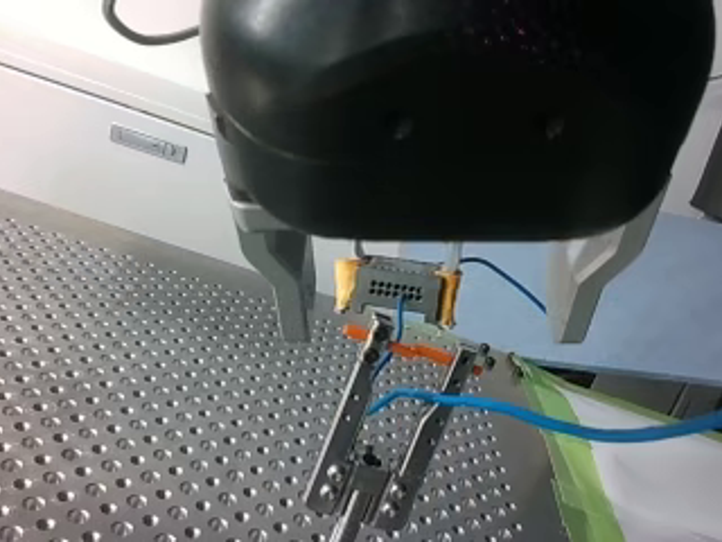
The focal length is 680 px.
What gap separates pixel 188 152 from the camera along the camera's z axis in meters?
1.091

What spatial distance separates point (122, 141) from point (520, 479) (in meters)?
0.861

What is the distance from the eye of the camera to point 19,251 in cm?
54.3

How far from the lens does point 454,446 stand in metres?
0.479

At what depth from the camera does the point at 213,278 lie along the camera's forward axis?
2.018 ft

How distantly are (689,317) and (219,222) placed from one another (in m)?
0.703

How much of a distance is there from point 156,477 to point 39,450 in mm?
58

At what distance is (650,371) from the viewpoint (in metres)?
0.680

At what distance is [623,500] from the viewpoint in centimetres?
48.8

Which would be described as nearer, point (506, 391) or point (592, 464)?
point (592, 464)

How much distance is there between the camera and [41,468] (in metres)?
0.331

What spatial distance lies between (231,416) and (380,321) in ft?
0.854

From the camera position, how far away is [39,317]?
18.09 inches

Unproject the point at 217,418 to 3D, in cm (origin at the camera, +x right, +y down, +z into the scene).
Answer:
(-8.7, 9.0, 41.6)

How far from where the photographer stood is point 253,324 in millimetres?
555

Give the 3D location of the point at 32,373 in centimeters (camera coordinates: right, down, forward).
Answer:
(-18.8, 5.9, 39.9)

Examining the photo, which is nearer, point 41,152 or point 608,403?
point 608,403

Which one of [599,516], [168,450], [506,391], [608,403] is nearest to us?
[168,450]

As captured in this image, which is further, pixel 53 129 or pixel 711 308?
pixel 53 129

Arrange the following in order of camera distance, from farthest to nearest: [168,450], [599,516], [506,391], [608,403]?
[608,403] > [506,391] > [599,516] > [168,450]

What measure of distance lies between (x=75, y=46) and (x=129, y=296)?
2.337ft

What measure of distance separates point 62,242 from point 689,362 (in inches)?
24.12

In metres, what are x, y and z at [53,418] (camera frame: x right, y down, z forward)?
(-0.163, 0.079, 0.368)
